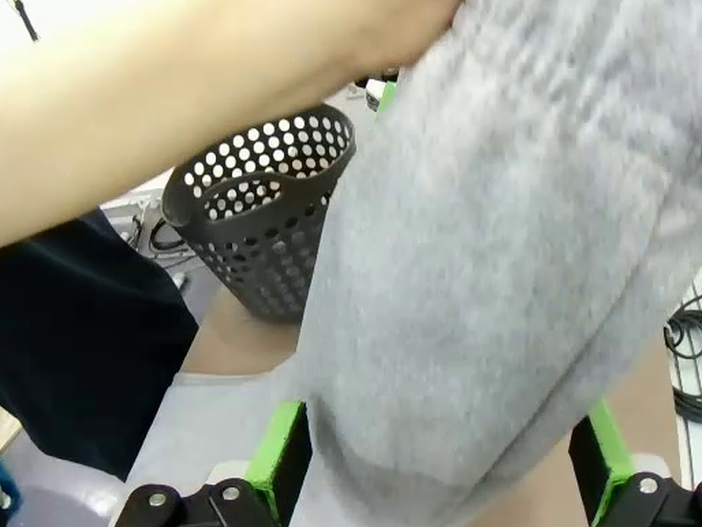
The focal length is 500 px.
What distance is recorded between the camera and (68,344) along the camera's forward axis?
0.501 m

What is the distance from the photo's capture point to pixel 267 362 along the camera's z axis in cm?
59.2

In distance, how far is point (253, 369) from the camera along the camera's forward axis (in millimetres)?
589

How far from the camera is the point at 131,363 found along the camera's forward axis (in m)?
0.578

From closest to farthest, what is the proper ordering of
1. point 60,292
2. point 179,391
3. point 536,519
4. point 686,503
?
point 686,503 < point 536,519 < point 60,292 < point 179,391

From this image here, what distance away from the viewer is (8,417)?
5.825ft

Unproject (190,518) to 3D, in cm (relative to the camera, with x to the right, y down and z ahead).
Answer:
(-3.3, 5.3, 8.9)

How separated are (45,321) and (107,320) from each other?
0.278ft

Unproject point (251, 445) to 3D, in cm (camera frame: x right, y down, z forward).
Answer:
(-10.9, 20.1, 51.4)

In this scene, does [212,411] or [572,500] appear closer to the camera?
[572,500]

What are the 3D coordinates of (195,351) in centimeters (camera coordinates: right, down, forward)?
(-20.7, 11.8, 63.3)

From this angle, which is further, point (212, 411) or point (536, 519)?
point (212, 411)

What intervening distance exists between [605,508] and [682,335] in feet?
2.078

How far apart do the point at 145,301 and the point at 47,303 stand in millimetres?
143

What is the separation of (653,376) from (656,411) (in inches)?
1.66

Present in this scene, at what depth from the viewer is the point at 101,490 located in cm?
144.2

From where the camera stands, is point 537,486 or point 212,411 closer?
point 537,486

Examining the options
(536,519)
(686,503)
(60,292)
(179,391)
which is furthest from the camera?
(179,391)

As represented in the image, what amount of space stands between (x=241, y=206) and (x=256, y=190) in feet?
0.103

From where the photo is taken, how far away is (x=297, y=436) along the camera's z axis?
0.128m

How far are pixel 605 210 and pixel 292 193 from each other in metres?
0.397

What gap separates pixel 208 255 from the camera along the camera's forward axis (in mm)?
521

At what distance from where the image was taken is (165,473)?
20.10 inches
